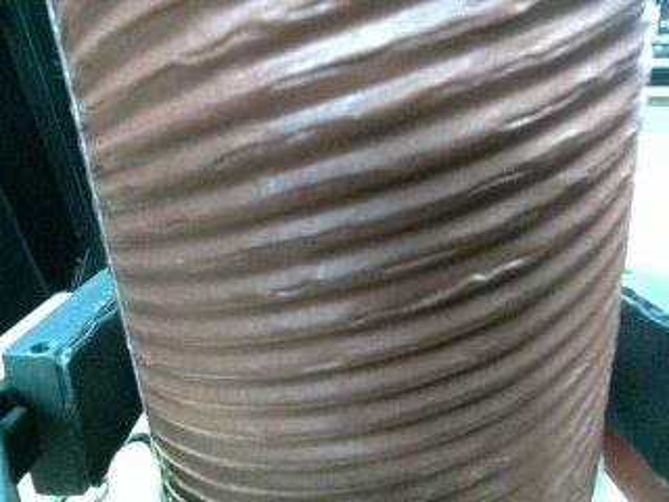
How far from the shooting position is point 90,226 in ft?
4.383

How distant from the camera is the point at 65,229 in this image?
4.338 feet

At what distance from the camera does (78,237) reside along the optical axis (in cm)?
134.9

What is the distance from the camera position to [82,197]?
128.9 centimetres

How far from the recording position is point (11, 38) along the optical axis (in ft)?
3.578

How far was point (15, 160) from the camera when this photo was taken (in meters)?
1.147

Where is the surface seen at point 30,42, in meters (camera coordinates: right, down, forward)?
(-0.752, -0.514, 1.097)

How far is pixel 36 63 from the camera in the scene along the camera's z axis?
1.119 meters

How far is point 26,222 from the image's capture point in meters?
1.195

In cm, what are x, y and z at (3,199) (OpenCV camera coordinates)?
(-84.3, -13.0, 112.9)
